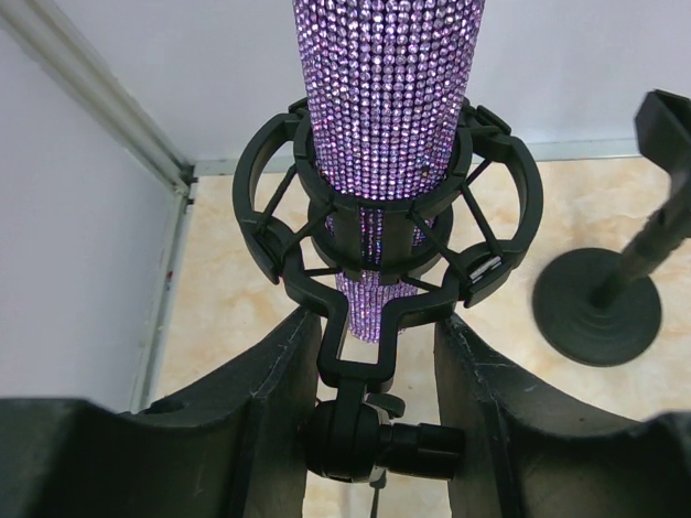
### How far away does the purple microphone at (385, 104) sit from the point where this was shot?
around 10.4 cm

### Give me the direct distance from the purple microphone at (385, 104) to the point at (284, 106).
around 41.4 cm

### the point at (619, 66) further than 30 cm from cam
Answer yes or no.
yes

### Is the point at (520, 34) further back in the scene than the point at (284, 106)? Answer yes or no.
no

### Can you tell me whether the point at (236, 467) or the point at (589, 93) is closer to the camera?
the point at (236, 467)

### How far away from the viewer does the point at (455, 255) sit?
around 13.5 cm

